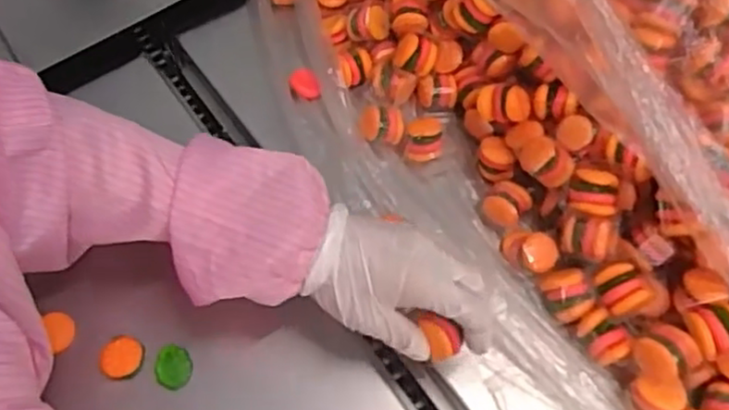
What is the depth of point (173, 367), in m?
0.47
